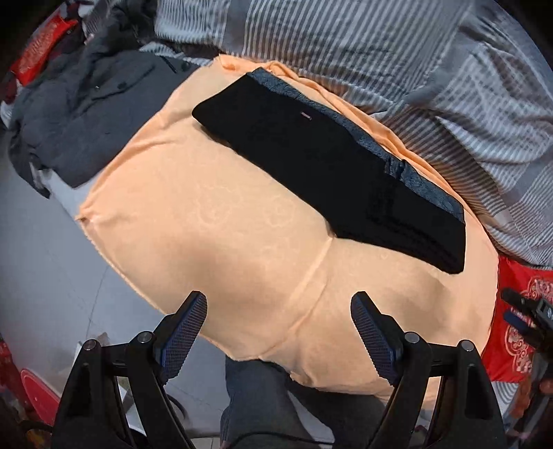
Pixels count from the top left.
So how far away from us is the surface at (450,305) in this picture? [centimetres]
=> 35.1 centimetres
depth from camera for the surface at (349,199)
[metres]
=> 0.346 metres
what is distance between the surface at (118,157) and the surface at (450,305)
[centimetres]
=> 74.9 centimetres
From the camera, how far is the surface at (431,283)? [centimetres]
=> 35.1 centimetres
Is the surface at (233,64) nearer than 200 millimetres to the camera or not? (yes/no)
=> no
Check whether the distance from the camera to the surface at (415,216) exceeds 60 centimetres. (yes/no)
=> no
